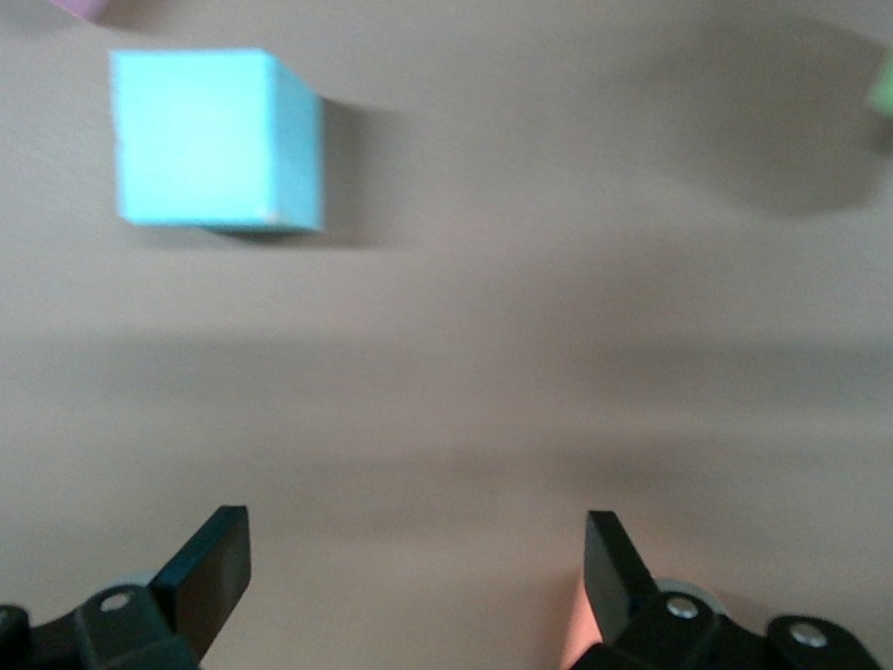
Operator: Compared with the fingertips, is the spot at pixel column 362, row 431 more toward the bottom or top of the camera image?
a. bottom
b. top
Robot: b. top
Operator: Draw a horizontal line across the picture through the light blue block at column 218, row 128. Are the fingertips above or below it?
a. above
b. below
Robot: b. below
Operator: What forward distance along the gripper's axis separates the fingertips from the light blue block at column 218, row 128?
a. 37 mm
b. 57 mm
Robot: b. 57 mm
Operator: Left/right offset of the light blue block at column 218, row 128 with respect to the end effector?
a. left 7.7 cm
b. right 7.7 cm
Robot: a. left 7.7 cm
